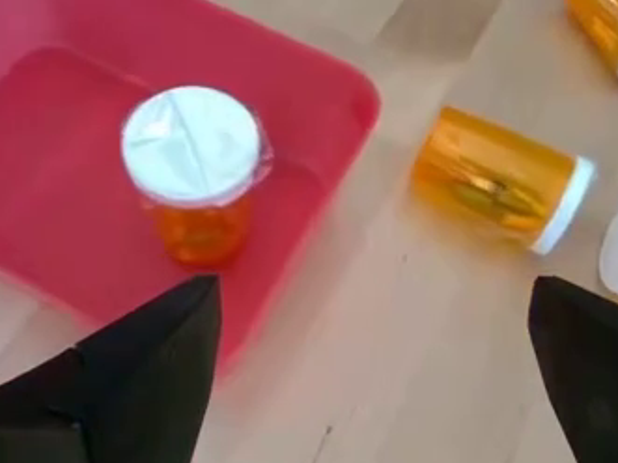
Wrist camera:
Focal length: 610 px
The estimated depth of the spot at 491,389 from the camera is 24.5 centimeters.
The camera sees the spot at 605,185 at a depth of 29.4 centimeters.
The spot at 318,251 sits 26.4 centimeters from the camera.
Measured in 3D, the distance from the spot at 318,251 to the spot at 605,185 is 14.9 centimeters.
